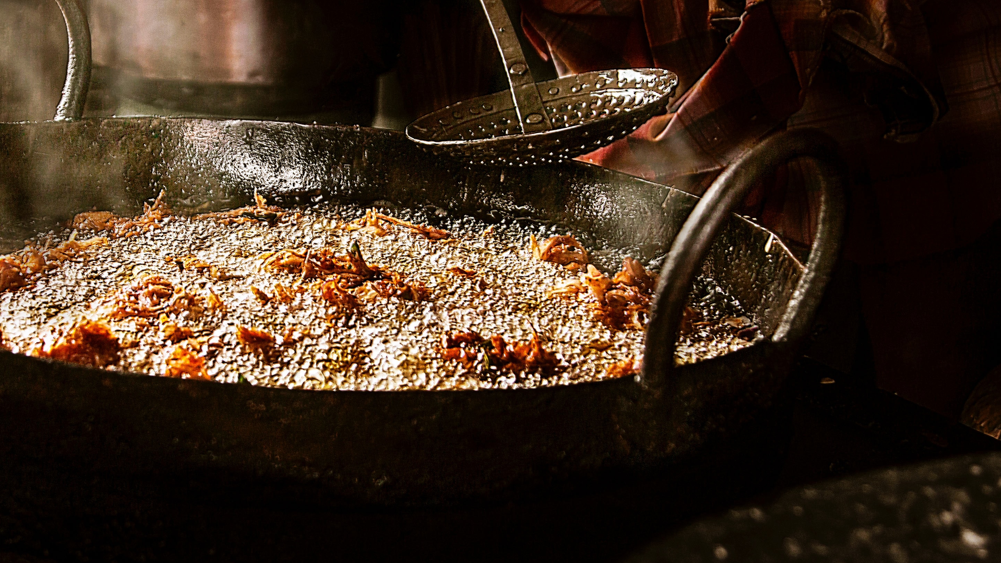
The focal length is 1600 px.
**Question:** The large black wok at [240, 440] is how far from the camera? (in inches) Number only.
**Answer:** 35.2

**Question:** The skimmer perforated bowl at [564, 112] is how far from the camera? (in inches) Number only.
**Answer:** 52.6

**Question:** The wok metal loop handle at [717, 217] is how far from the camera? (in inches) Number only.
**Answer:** 35.0

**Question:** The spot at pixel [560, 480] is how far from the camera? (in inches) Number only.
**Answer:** 35.7

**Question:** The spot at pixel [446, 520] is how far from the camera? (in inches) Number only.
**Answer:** 35.7

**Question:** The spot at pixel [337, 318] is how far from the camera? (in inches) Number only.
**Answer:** 45.7

